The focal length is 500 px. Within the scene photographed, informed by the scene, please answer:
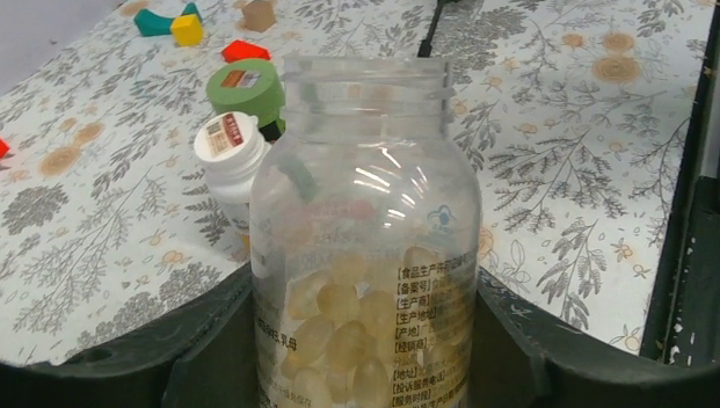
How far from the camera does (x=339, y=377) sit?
0.095m

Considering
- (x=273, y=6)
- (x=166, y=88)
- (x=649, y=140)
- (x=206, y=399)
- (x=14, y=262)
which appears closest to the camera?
(x=206, y=399)

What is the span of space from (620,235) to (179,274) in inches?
12.46

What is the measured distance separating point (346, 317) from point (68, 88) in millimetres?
613

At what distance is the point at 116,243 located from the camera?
1.345 feet

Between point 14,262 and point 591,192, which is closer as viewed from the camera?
point 591,192

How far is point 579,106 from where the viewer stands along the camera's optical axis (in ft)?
1.349

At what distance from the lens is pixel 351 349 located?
0.307 feet

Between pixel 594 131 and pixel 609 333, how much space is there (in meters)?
0.173

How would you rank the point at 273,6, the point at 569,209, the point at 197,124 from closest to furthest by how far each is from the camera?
the point at 569,209 < the point at 197,124 < the point at 273,6

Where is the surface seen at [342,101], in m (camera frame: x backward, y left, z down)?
(-0.089, 0.003, -0.018)

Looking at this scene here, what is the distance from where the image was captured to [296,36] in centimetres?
56.0

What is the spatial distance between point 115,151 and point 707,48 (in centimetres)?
55.7

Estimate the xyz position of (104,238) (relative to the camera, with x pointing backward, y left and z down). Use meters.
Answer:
(-0.416, 0.211, 0.028)

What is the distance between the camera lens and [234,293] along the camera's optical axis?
0.109 metres

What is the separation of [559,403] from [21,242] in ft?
1.589

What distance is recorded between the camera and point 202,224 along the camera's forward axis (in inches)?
15.97

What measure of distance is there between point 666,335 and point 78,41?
721mm

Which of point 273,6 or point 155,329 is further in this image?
point 273,6

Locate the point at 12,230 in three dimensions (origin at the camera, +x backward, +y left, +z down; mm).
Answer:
(-443, 307, 23)

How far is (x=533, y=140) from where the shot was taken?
15.62 inches

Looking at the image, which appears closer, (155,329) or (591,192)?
(155,329)

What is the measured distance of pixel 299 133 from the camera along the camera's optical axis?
0.312ft
